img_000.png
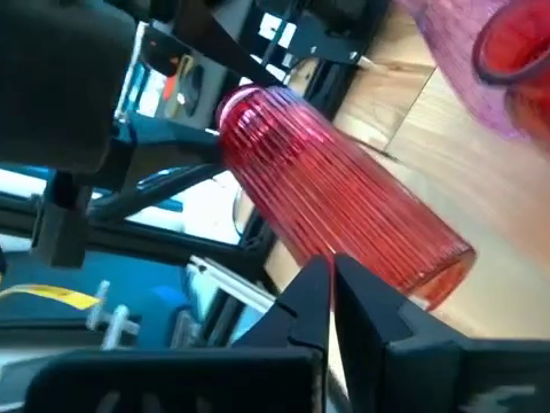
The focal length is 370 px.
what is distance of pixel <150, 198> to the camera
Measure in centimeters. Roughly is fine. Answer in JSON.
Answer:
{"estimate_cm": 45}
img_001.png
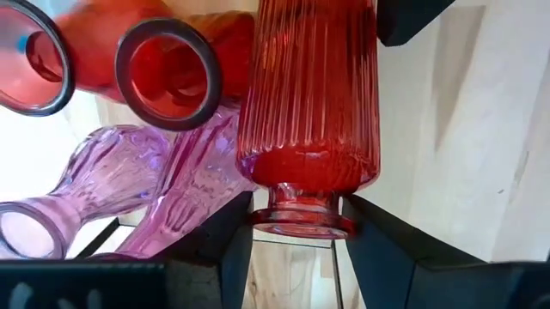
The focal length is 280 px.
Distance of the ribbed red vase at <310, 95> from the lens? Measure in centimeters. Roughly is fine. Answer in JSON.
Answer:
{"estimate_cm": 9}
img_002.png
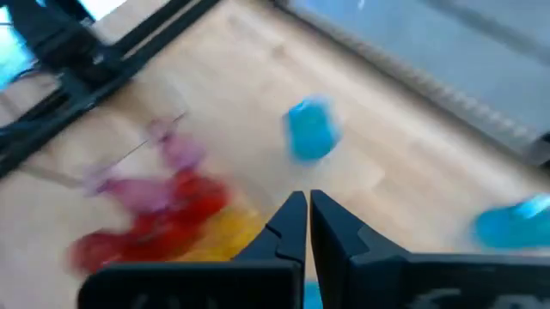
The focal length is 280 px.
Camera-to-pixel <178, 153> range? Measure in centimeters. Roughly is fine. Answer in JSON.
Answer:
{"estimate_cm": 51}
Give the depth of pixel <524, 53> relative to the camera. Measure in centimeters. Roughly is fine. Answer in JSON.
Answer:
{"estimate_cm": 152}
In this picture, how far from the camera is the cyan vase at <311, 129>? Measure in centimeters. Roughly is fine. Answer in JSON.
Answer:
{"estimate_cm": 38}
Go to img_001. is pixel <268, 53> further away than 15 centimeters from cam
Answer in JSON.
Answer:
{"estimate": false}
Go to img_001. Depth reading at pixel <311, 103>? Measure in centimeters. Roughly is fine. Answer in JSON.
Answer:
{"estimate_cm": 9}
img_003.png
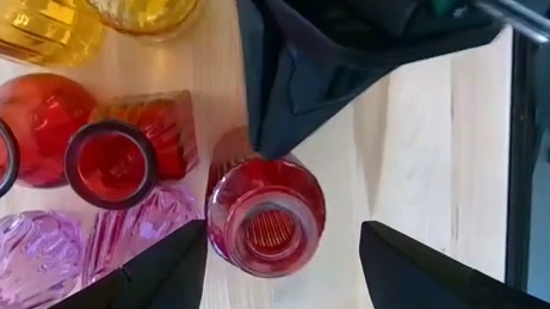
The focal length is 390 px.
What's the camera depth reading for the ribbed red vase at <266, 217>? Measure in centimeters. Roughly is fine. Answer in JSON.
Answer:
{"estimate_cm": 15}
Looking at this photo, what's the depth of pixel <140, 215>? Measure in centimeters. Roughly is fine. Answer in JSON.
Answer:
{"estimate_cm": 23}
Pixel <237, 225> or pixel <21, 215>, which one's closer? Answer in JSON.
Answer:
{"estimate": "pixel <237, 225>"}
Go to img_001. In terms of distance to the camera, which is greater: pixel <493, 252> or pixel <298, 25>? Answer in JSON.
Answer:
{"estimate": "pixel <493, 252>"}
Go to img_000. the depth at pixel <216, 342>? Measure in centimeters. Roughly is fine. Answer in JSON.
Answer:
{"estimate_cm": 59}
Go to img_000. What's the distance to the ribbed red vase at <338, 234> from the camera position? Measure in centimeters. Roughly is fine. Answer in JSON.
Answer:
{"estimate_cm": 14}
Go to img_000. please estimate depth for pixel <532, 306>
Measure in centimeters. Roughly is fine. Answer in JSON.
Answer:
{"estimate_cm": 24}
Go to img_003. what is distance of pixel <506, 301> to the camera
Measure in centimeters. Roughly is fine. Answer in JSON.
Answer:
{"estimate_cm": 6}
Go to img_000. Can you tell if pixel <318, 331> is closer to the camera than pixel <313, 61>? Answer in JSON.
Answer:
{"estimate": true}
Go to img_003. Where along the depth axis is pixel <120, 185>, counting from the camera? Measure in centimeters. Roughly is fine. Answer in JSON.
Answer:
{"estimate_cm": 17}
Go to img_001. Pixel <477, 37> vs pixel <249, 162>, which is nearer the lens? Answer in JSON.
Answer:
{"estimate": "pixel <249, 162>"}
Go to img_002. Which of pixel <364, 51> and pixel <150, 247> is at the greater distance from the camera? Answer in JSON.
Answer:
{"estimate": "pixel <364, 51>"}
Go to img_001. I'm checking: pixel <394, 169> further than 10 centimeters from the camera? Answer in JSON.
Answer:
{"estimate": true}
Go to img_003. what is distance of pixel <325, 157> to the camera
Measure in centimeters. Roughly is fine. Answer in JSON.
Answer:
{"estimate_cm": 33}
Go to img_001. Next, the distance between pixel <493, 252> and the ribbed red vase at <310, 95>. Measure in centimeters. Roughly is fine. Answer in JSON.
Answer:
{"estimate_cm": 32}
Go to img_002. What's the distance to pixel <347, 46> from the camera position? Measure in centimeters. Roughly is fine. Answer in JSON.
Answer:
{"estimate_cm": 56}
